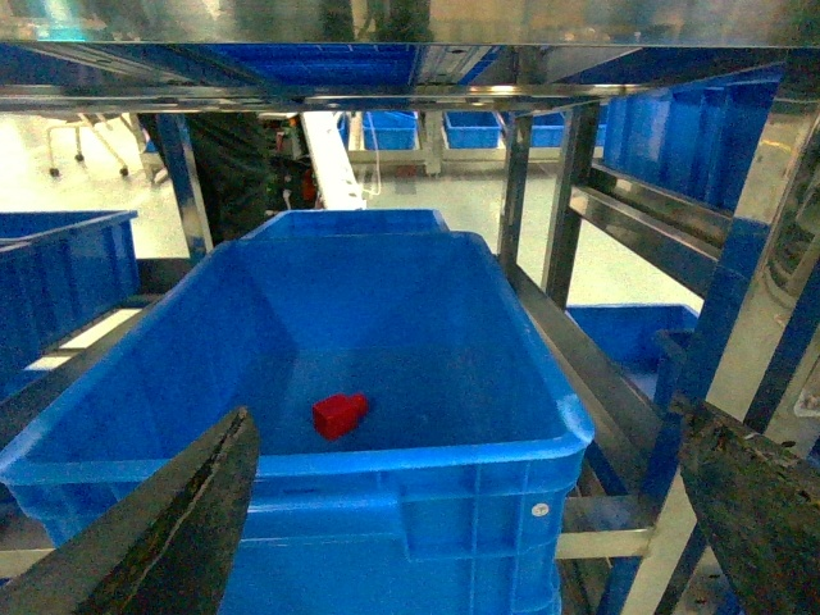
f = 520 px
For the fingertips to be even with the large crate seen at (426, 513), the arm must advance 0.115 m.
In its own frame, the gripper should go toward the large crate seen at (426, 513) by 0.006 m left and 0.164 m down.
